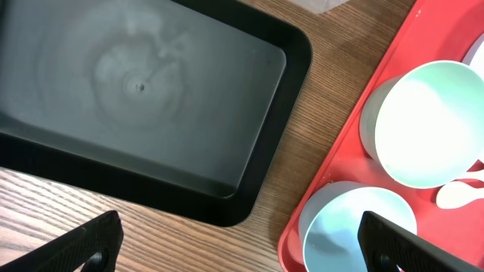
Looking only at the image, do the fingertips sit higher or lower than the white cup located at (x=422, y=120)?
The fingertips are lower in the image.
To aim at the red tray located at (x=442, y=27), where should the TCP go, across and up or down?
You'd go 210 millimeters to the right and 63 millimeters up.
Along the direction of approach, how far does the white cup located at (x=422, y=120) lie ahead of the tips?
Still 177 millimeters.
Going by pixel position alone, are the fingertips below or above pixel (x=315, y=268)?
The fingertips appear above pixel (x=315, y=268) in the photo.
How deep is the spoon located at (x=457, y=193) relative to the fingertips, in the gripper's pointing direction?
About 159 millimeters, forward only.
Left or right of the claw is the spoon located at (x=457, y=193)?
Right.
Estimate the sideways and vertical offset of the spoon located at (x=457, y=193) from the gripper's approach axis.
To center the spoon located at (x=457, y=193) on the tool axis, the gripper moves 257 millimeters to the right and 116 millimeters down.
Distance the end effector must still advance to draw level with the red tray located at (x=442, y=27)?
Roughly 209 millimeters ahead of the tips.
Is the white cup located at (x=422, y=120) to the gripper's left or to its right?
It's right for the white cup located at (x=422, y=120).
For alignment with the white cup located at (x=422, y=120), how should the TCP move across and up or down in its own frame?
Aligning the claw with the white cup located at (x=422, y=120) in the end effector's frame takes 198 millimeters to the right and 29 millimeters down.
